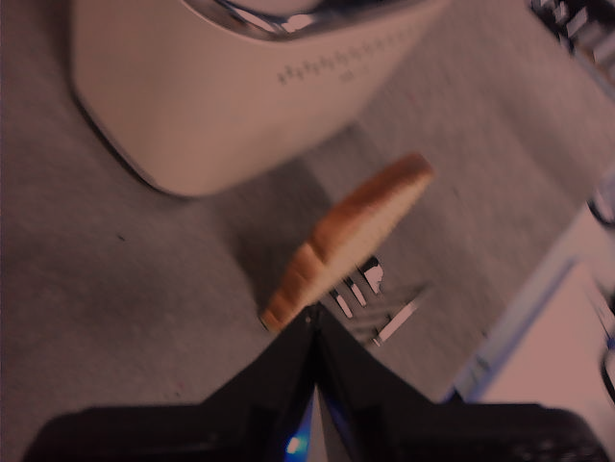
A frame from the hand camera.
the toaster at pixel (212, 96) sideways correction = 6cm left
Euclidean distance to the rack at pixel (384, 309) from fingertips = 27cm
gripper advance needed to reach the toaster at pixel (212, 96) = 14cm
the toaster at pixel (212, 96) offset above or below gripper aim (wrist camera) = 6cm up
